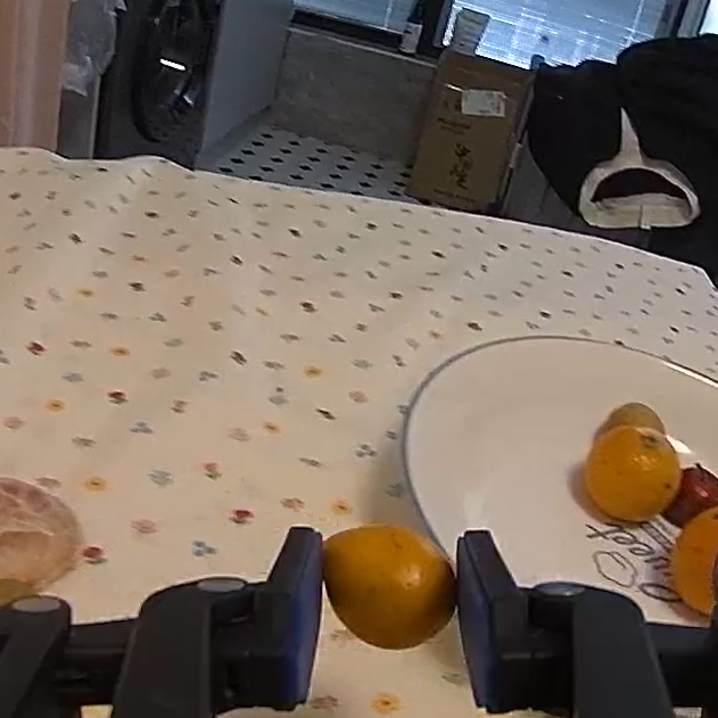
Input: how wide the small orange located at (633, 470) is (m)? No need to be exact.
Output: 0.04 m
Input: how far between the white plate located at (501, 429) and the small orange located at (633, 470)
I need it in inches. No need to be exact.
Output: 2 in or so.
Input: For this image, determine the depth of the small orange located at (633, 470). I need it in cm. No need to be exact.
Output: Its depth is about 31 cm.
